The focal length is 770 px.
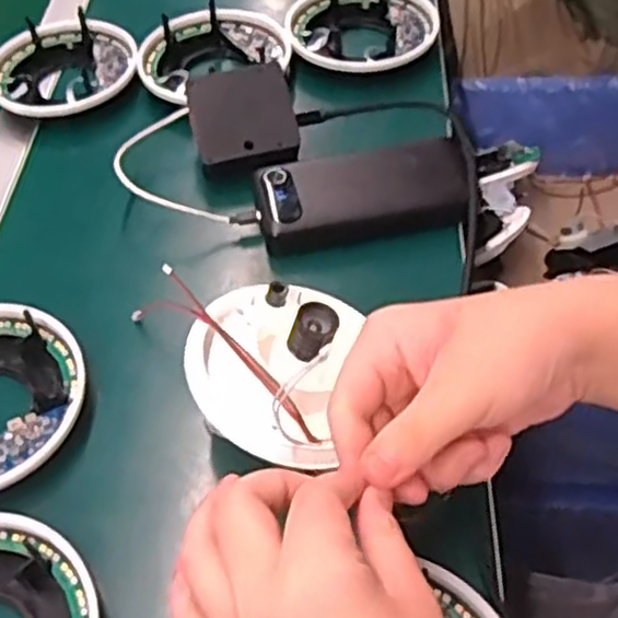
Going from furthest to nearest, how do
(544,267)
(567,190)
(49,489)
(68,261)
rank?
(567,190) > (544,267) > (68,261) > (49,489)

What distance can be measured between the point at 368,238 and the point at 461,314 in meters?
0.21

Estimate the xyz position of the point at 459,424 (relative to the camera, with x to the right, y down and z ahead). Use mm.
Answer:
(65, 50, 340)

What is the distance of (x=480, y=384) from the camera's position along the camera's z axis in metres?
0.34

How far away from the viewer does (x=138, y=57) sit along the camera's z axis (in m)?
0.67

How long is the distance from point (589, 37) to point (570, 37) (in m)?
0.02

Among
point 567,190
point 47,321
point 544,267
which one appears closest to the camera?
point 47,321

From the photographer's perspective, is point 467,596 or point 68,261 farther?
point 68,261

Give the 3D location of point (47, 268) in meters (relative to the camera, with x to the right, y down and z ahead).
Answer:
(-0.189, -0.029, 0.546)

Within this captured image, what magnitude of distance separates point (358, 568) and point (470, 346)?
11.9 cm

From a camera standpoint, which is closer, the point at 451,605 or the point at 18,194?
the point at 451,605

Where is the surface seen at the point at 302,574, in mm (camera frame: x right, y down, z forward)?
(-2, 92, 267)

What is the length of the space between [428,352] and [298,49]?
1.309 feet

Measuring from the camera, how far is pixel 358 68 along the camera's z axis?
2.129 feet

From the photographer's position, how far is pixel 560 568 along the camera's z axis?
92.6 cm

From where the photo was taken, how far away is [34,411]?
45.4 centimetres

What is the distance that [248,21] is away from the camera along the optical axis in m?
0.70

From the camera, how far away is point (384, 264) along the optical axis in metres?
0.55

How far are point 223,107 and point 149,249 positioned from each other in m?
0.12

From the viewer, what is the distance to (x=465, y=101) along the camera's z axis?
0.92 m

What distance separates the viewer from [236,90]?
0.58 meters

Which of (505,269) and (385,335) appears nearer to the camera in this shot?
(385,335)

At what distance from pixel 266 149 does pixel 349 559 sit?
1.216ft
